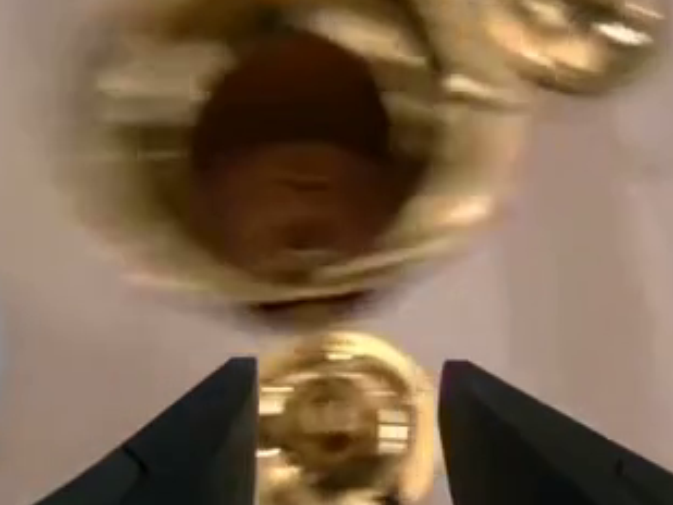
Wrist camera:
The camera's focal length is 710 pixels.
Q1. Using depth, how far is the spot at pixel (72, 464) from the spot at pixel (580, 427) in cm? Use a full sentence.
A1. The distance separating the spot at pixel (72, 464) and the spot at pixel (580, 427) is roughly 19.0 centimeters.

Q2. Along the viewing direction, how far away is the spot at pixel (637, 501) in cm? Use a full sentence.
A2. The spot at pixel (637, 501) appears at a camera distance of 6.6 centimeters.

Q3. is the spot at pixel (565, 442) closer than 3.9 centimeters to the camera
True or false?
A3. False.

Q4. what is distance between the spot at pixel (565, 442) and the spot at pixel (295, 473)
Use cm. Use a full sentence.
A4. The spot at pixel (565, 442) and the spot at pixel (295, 473) sit about 15.5 centimeters from each other.

